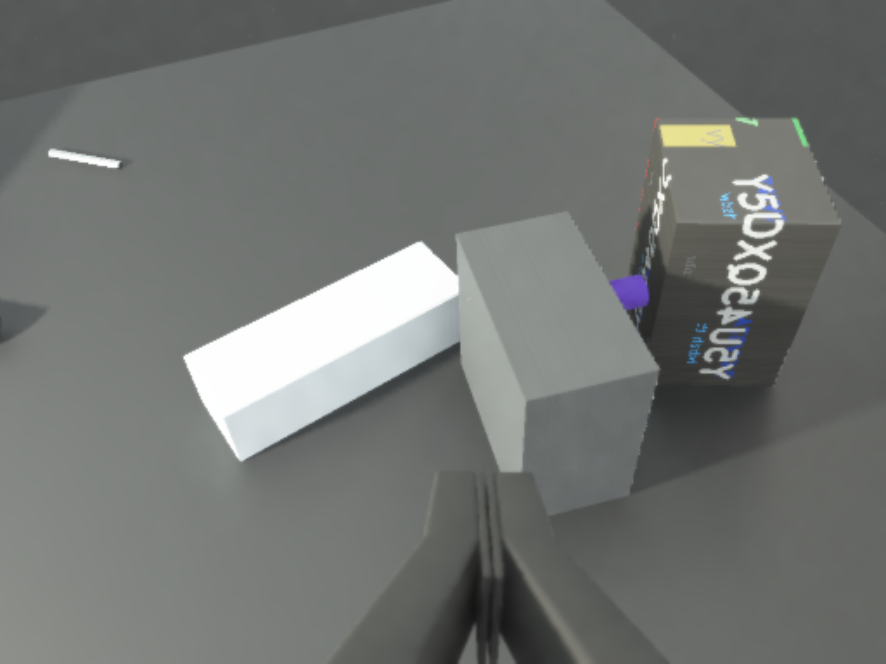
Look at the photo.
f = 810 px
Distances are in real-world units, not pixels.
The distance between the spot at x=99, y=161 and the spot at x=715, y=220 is 34.2 centimetres.
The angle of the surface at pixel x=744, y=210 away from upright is 90 deg.
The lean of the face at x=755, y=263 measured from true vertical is 0 deg.
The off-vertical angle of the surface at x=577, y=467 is 0 deg.
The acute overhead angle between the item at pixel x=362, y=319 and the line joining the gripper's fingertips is 35 deg.
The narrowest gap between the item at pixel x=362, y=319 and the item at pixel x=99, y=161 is 18.1 centimetres.
